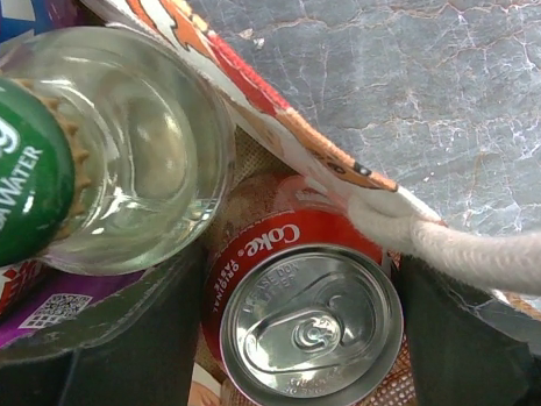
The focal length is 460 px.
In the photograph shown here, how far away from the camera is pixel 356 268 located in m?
0.126

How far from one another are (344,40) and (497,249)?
0.186 m

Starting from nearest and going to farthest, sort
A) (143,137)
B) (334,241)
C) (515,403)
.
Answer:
(515,403), (143,137), (334,241)

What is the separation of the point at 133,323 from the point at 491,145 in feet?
0.725

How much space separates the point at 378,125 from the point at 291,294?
0.137 m

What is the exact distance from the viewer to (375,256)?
129 mm

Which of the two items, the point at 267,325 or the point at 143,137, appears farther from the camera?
the point at 267,325

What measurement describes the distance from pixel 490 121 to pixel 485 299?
175 mm

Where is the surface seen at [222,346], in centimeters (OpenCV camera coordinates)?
(-1.3, 3.9, 12.5)

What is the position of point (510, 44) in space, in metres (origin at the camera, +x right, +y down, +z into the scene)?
(0.127, -0.084, 0.231)

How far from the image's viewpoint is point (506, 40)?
0.757 feet

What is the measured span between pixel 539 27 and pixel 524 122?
0.165 feet

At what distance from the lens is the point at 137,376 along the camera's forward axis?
0.290ft

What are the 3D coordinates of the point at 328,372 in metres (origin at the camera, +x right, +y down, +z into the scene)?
(0.017, 0.049, 0.129)

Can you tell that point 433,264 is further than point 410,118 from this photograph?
No

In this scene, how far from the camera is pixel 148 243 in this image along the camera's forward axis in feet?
0.335

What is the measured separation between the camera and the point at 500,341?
7.2 centimetres

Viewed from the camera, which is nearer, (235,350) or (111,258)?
(111,258)

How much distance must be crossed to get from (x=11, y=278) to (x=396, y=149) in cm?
18.3

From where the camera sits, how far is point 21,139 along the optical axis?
2.66 inches

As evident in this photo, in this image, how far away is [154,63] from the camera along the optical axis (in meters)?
0.102

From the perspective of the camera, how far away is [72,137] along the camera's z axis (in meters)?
0.076

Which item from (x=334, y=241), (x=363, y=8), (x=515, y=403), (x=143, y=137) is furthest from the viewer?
(x=363, y=8)
